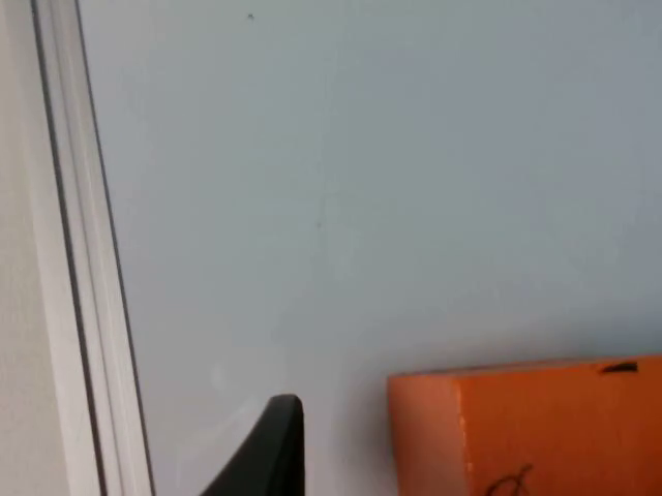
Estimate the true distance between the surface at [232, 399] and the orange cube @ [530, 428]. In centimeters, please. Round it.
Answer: 8 centimeters
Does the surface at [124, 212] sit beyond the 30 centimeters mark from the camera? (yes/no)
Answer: no
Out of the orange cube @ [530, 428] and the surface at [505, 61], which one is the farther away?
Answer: the surface at [505, 61]
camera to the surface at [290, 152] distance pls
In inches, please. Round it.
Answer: 7 inches
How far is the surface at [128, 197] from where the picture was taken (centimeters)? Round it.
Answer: 17 centimeters
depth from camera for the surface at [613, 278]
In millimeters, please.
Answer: 195 millimeters
